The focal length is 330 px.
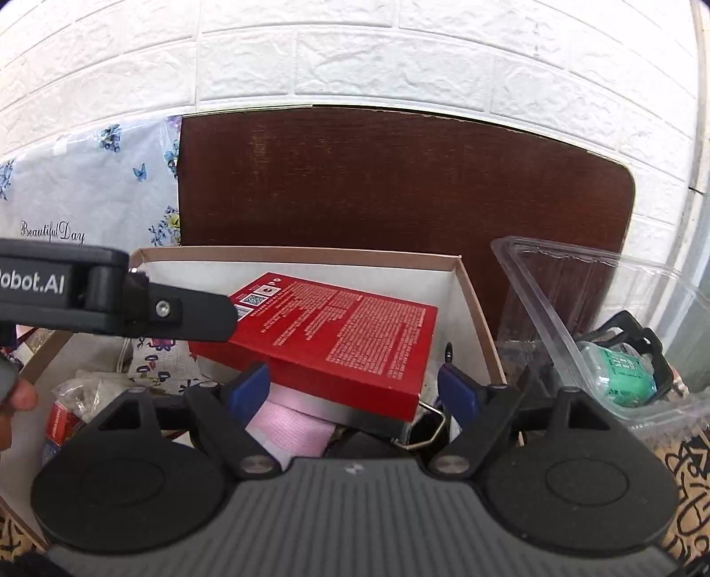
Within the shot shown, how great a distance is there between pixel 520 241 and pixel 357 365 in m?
0.218

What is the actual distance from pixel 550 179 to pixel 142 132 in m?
0.406

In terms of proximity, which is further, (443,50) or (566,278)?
(566,278)

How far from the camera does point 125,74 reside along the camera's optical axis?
23.8 centimetres

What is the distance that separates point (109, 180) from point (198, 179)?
11.8cm

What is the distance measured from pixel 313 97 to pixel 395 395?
0.272m

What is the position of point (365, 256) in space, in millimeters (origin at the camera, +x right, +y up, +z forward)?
(7, 28, 264)

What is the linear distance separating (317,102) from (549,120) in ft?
0.816

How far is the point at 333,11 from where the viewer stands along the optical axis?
230 millimetres

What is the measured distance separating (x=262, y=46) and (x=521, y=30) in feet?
0.870

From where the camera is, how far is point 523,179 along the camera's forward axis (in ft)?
0.902

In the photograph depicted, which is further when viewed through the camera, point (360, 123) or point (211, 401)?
point (360, 123)

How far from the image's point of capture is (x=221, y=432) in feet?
0.217

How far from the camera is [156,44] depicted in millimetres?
227

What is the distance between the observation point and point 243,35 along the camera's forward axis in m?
0.237

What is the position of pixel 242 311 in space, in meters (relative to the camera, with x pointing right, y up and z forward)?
(-0.071, -0.013, 0.198)

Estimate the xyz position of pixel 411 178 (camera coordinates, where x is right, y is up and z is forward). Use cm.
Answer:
(4.8, 10.0, 28.0)

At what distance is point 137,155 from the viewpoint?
0.259 metres

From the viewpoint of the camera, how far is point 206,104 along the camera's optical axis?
10.66 inches

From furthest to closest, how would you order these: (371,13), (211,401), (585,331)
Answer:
(585,331)
(371,13)
(211,401)

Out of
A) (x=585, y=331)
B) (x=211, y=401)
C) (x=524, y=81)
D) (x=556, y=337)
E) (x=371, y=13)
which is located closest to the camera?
(x=211, y=401)

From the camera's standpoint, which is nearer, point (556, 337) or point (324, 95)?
point (556, 337)

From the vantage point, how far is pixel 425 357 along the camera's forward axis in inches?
6.74
